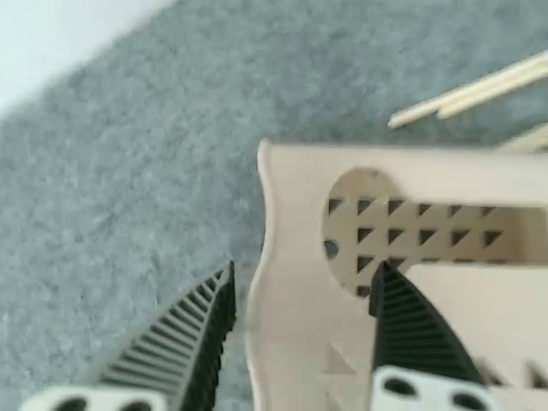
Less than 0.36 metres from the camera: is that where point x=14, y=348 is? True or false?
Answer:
true
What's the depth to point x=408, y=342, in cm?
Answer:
8.7 centimetres
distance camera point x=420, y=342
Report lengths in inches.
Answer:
3.4 inches
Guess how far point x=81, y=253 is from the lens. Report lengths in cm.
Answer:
21.9 centimetres
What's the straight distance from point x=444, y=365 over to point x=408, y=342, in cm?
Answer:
0.9 centimetres
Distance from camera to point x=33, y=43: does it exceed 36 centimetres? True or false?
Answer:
false
